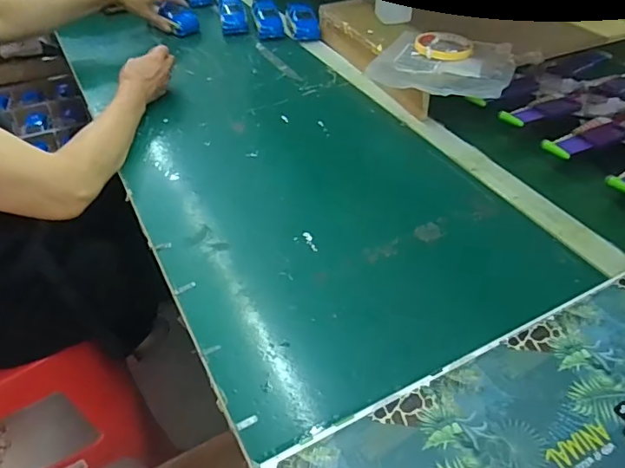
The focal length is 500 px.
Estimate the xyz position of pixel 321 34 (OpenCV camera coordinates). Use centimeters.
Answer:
(1.7, -38.3, 95.2)

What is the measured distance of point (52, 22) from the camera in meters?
0.886

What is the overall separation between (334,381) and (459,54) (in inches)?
21.62

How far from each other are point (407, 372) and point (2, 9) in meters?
0.852

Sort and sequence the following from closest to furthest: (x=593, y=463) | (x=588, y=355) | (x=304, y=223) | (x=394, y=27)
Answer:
(x=593, y=463), (x=588, y=355), (x=304, y=223), (x=394, y=27)

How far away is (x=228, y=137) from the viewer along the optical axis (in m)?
0.725

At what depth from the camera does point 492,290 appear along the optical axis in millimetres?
508

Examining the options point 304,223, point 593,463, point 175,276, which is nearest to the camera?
point 593,463

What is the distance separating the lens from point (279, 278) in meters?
0.532

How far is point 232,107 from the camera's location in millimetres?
786

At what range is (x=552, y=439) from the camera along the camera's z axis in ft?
1.293

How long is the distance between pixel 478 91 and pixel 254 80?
379 mm

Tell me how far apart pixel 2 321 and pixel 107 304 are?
14.6 cm

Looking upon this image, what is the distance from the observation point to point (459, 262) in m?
0.536

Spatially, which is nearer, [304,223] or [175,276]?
[175,276]

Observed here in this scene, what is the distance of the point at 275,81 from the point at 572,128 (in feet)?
1.534

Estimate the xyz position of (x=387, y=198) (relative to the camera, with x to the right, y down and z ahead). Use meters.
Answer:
(0.091, -0.043, 0.604)

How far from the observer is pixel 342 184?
63.2cm

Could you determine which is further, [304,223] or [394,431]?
[304,223]

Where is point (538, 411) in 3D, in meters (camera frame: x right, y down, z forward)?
(0.187, 0.147, 0.411)

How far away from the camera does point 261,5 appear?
39.55 inches

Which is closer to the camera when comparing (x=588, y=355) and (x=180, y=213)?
(x=588, y=355)

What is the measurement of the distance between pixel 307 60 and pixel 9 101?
0.857 meters
